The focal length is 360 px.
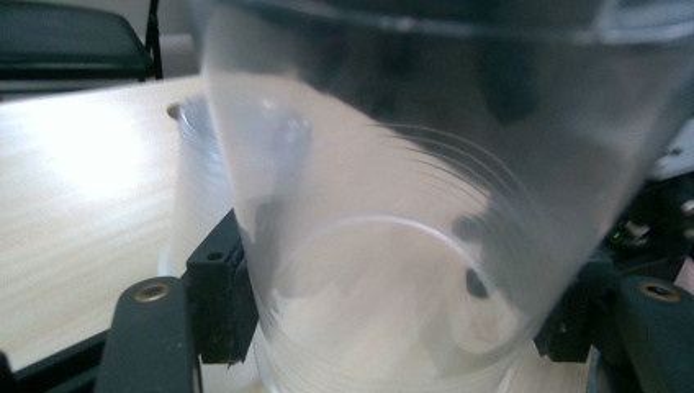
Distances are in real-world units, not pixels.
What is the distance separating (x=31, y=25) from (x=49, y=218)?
987 millimetres

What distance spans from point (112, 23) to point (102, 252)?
44.10 inches

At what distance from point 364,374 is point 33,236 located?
0.310 meters

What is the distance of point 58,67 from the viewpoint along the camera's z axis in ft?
2.847

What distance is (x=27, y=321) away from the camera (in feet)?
0.745

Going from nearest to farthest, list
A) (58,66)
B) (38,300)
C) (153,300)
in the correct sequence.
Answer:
(153,300) → (38,300) → (58,66)

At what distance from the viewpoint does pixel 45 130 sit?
0.356 metres

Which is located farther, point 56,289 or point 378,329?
point 56,289

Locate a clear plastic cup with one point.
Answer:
(426, 246)

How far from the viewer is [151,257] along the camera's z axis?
0.936ft

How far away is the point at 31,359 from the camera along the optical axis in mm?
213

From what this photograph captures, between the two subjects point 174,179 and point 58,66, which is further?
point 58,66

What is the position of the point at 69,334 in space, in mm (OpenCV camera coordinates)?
(-180, 89, 228)

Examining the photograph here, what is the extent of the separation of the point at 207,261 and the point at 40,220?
0.303 m

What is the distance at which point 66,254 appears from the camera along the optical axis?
0.267 m

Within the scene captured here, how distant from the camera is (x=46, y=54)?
0.856 meters

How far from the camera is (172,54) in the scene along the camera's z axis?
160.2cm

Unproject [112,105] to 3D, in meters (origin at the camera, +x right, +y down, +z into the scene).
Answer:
(-0.278, -0.108, 0.416)
